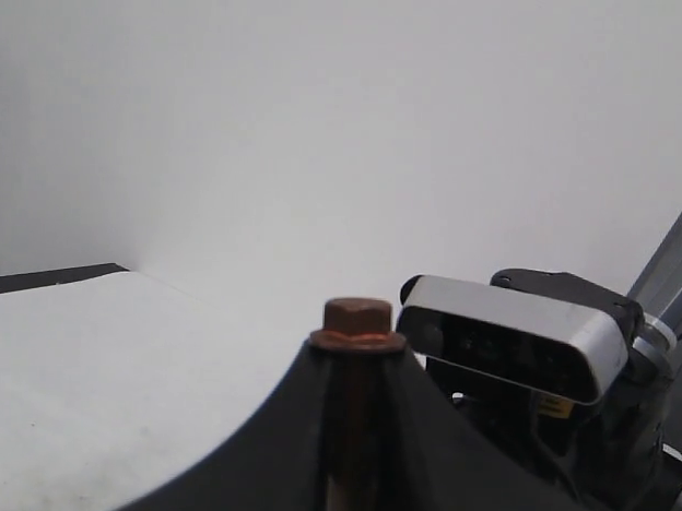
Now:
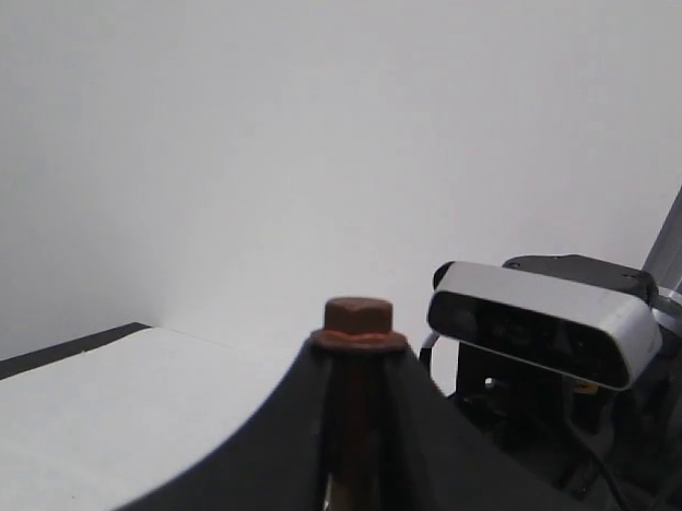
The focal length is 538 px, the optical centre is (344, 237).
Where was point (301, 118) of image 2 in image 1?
[315, 86]
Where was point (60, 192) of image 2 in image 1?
[56, 119]
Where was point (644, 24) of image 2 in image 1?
[674, 51]
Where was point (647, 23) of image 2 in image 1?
[677, 51]
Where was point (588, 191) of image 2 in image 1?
[588, 208]
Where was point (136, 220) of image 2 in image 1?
[130, 160]
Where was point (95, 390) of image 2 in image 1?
[65, 323]
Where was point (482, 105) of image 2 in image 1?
[500, 104]
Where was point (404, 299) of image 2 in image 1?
[388, 284]
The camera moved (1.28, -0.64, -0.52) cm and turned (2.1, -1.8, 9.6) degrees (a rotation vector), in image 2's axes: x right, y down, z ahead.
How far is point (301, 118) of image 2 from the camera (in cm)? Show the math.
Same point in image 1: (315, 86)
Lens distortion: small
Corrected for the turn = (315, 86) rotated by (-2.1, 1.8, -9.6) degrees = (309, 113)
Disparity in x = 309 − 301 = 8 px, too small to triangulate
Depth ≈ 72.2 cm
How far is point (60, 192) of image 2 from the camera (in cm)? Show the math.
Same point in image 1: (56, 119)
Lens distortion: small
Corrected for the turn = (56, 119) rotated by (-2.1, 1.8, -9.6) degrees = (65, 188)
Disparity in x = 65 − 60 = 5 px, too small to triangulate
Depth ≈ 90.0 cm
